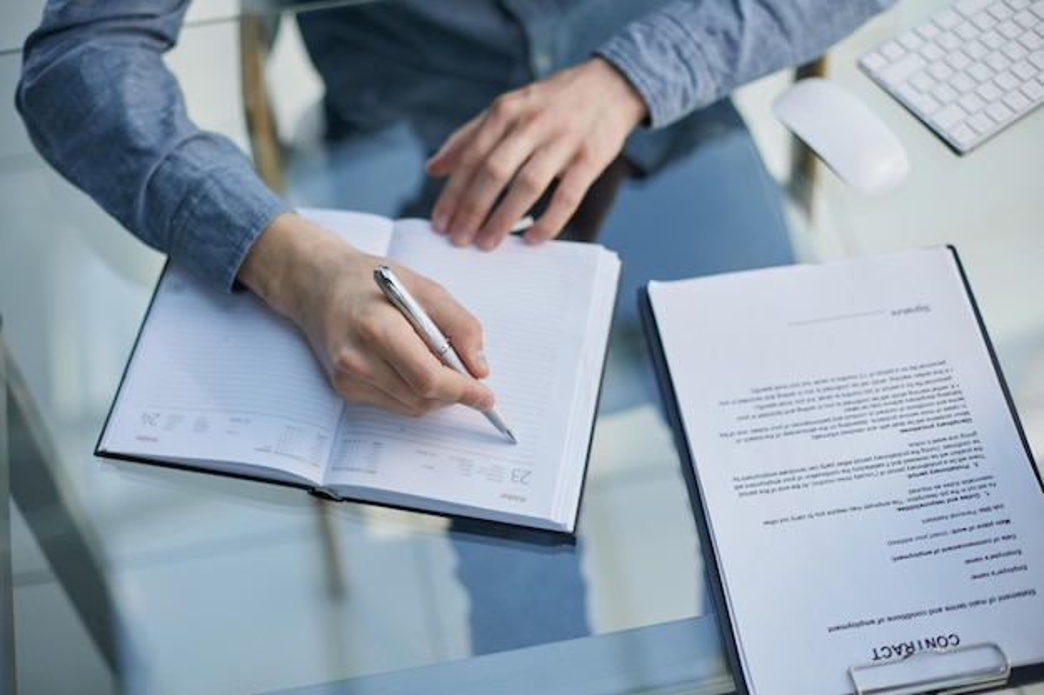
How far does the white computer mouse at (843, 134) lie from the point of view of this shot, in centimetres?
108.1

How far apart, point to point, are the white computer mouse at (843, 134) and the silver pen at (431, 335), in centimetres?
33.2

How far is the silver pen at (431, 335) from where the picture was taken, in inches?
36.7

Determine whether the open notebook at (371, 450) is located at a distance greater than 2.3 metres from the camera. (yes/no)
no

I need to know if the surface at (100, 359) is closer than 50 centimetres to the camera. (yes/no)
no

